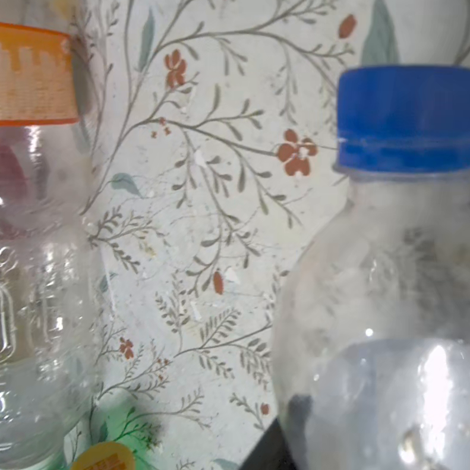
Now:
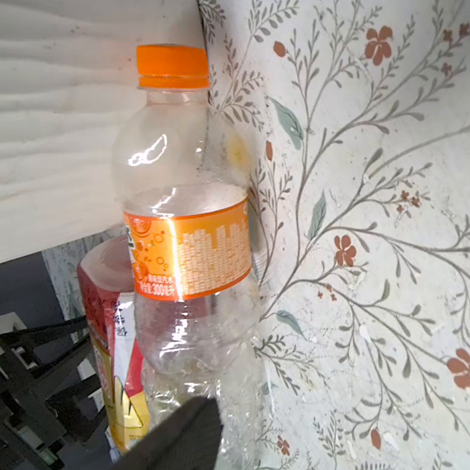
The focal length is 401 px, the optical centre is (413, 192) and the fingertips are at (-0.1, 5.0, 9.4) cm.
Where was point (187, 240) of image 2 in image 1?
out of view
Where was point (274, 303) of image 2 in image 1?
[108, 170]
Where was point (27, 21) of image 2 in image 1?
out of view
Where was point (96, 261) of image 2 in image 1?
out of view
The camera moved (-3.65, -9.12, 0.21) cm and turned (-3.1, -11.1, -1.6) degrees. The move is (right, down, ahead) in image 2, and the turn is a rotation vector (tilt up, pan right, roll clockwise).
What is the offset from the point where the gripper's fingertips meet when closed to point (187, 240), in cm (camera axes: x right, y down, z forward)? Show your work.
Same point in image 1: out of view, so can't triangulate
Depth ≈ 19.3 cm
Right of the camera = (x − centre x) × depth / focal length = (187 − 413) × 19.3 / 401 = -10.9 cm
Down from the camera = (y − centre y) × depth / focal length = (240 − 192) × 19.3 / 401 = 2.3 cm
Offset = (right, down, depth) − fingertips = (-10.9, 2.3, 19.3) − (-0.1, 5.0, 9.4) = (-10.8, -2.7, 9.9) cm
Would the fingertips close on that exact spot? no
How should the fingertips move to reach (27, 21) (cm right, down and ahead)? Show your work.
Same point in image 1: out of view, so can't triangulate
Depth ≈ 16.9 cm
Right of the camera ≈ -16.3 cm
Down from the camera ≈ -6.8 cm
Offset = (right, down, depth) − fingertips = (-16.3, -6.8, 16.9) − (-0.1, 5.0, 9.4) = (-16.2, -11.8, 7.5) cm
Would the fingertips close on that exact spot? no
